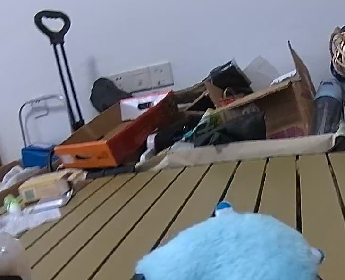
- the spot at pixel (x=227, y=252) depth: 4.7 inches
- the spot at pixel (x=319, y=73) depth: 44.6 inches
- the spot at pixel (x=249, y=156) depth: 29.4 inches
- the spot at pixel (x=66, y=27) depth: 47.1 inches
